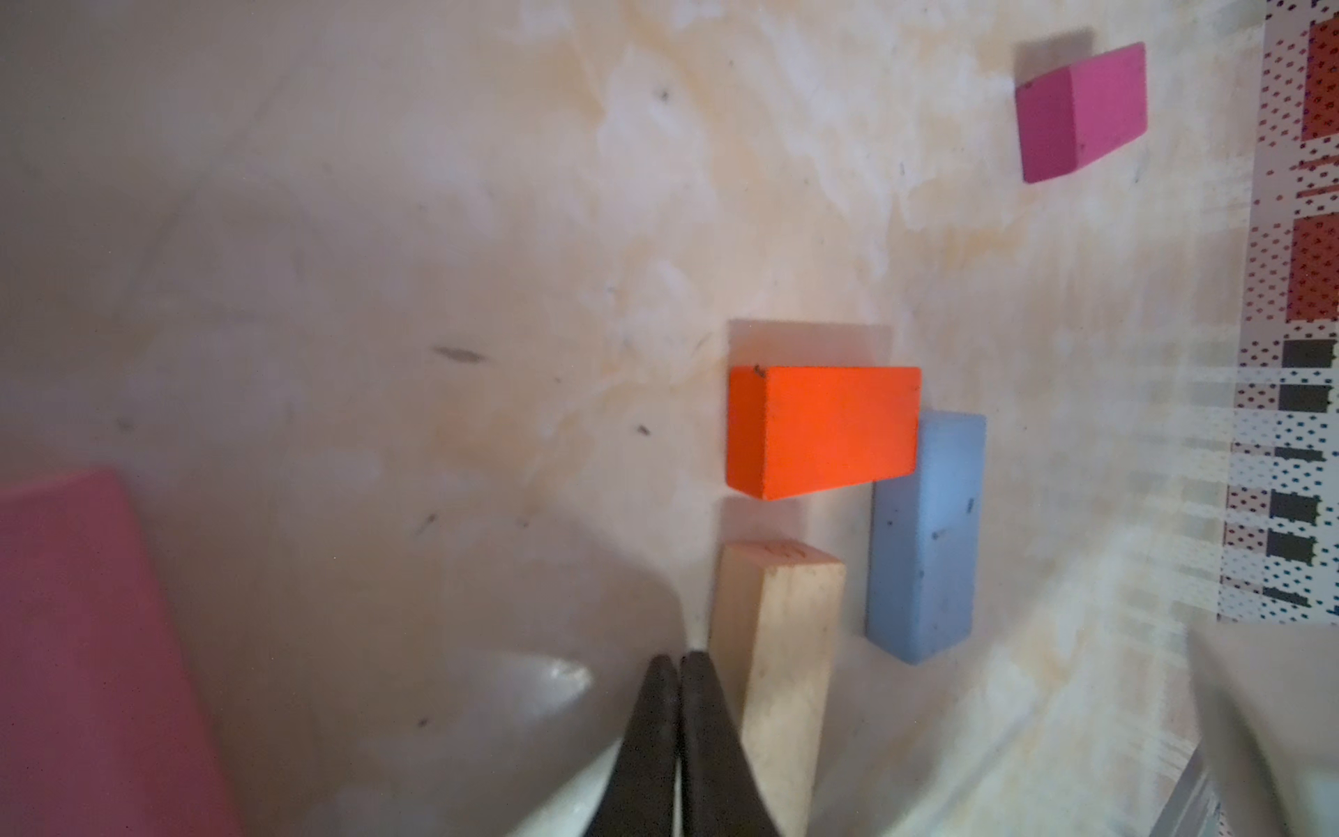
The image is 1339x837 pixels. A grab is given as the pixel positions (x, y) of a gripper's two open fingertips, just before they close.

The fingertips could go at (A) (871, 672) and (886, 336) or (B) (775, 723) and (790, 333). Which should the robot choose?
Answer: A

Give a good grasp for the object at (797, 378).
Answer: [[842, 651], [886, 309]]

